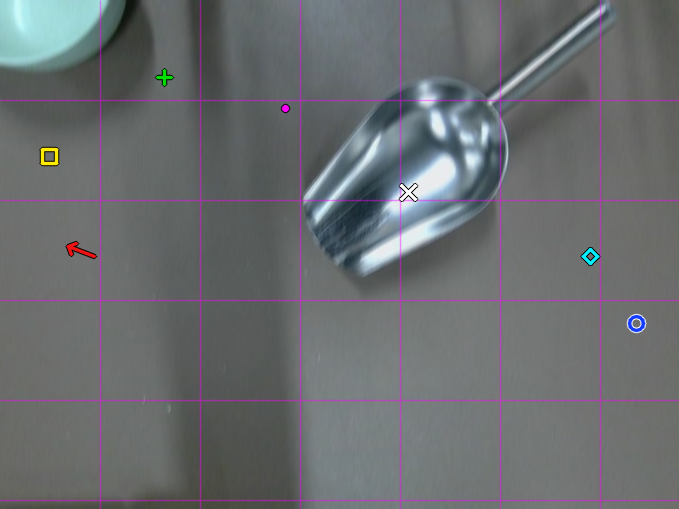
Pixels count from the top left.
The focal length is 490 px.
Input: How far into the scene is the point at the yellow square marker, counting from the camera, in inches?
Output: 14.6 in.
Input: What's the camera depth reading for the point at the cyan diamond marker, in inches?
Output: 14.1 in.
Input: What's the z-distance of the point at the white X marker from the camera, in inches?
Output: 13.4 in.
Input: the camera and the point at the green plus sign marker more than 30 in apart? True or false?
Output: False.
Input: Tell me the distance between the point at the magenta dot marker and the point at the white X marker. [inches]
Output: 4.5 in.
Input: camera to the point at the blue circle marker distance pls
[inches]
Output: 14.1 in.
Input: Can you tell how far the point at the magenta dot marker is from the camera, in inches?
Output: 14.5 in.
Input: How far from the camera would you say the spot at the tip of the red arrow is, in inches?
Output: 14.6 in.
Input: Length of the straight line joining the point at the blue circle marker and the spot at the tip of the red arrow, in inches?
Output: 16.7 in.
